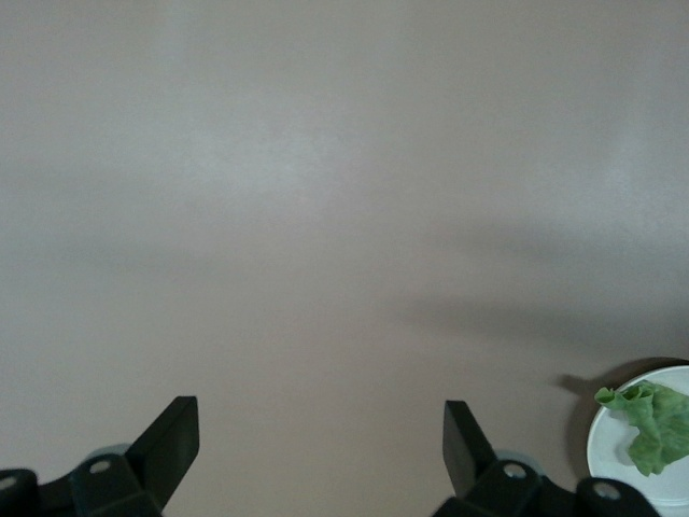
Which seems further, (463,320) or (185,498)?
(185,498)

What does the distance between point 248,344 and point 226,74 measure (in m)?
0.315

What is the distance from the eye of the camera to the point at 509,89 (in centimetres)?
43.7

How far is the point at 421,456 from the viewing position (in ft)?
1.682

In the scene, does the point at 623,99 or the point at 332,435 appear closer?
the point at 623,99

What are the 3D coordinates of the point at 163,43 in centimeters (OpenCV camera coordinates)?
(-20.9, -24.8, 46.8)

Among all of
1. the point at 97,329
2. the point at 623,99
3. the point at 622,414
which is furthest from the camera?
the point at 97,329

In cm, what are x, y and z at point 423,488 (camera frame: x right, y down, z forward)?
(9.5, 28.2, 51.9)

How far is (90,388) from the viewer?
1.798 feet

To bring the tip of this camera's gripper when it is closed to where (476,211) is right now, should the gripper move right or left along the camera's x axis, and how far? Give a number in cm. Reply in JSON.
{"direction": "right", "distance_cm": 15.2}

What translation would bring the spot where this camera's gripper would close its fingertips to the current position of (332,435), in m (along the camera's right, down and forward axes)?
(-0.009, 0.154, 0.357)

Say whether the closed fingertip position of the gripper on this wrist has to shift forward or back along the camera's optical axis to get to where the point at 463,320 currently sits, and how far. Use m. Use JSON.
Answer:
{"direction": "forward", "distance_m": 0.317}

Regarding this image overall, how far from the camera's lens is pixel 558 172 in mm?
445

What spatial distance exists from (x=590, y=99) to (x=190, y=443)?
1.577ft

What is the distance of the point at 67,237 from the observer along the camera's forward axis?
20.38 inches

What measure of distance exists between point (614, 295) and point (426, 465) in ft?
0.974

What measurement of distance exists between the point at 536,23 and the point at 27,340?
72.0 centimetres

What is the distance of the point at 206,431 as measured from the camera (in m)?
0.540

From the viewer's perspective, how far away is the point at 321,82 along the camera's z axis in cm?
45.6

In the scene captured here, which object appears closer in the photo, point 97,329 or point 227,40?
point 227,40

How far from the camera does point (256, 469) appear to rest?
0.540 m

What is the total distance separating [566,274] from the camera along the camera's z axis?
1.510ft

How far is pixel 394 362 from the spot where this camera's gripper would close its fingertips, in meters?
0.345

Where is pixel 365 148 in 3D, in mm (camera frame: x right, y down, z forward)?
(19, -127, 462)

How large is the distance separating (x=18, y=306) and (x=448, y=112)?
1.930 feet

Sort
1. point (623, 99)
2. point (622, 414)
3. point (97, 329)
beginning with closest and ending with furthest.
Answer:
1. point (623, 99)
2. point (622, 414)
3. point (97, 329)

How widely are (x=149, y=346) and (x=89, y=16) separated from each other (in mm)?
393
